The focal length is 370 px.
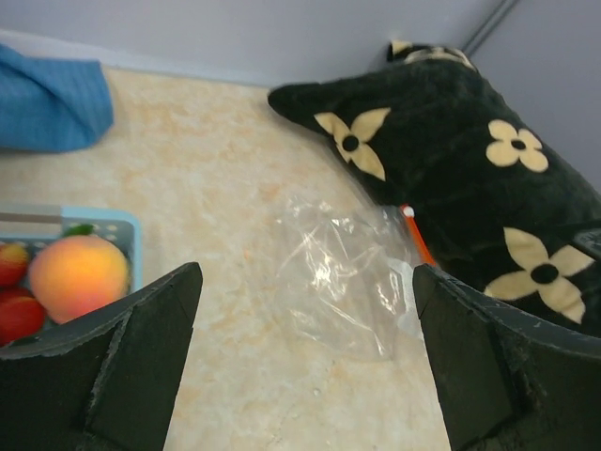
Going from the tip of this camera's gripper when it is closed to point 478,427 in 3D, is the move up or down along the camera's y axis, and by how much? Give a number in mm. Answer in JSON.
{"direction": "down", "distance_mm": 33}

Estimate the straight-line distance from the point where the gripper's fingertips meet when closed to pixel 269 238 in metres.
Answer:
0.37

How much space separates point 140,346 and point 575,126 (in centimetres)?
90.1

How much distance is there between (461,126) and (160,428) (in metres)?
0.57

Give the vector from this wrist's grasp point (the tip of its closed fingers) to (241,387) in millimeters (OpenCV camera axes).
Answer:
(-68, 151, 235)

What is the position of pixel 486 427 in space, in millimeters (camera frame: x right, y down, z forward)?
(44, 49, 89)

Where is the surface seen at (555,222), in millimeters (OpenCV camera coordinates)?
(359, -6, 521)

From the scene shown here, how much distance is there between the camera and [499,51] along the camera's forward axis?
0.84m

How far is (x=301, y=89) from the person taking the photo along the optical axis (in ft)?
2.03

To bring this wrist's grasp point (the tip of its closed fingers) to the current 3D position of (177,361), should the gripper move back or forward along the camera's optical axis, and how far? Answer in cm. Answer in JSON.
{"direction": "back", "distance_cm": 2.4}

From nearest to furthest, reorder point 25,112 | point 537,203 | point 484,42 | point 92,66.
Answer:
point 25,112 < point 92,66 < point 537,203 < point 484,42

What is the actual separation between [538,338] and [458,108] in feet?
1.87

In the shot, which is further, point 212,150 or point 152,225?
point 212,150

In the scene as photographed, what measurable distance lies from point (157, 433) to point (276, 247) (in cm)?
40.0

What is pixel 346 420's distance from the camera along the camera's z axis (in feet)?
1.35

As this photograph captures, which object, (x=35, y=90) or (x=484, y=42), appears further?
(x=484, y=42)

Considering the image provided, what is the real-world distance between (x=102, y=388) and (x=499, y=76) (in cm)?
98.8

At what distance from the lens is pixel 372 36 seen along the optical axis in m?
0.76

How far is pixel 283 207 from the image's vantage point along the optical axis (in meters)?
0.56

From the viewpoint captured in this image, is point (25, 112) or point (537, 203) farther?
point (537, 203)

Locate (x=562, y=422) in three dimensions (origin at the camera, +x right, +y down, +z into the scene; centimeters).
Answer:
(4.5, 3.5, 6.4)

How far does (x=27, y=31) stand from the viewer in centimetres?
51.1

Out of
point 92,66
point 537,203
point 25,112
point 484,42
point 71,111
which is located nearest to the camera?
point 25,112

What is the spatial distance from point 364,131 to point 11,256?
1.612 ft

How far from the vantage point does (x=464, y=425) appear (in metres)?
0.10

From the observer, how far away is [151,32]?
0.58 meters

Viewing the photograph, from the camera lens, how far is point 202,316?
1.341 feet
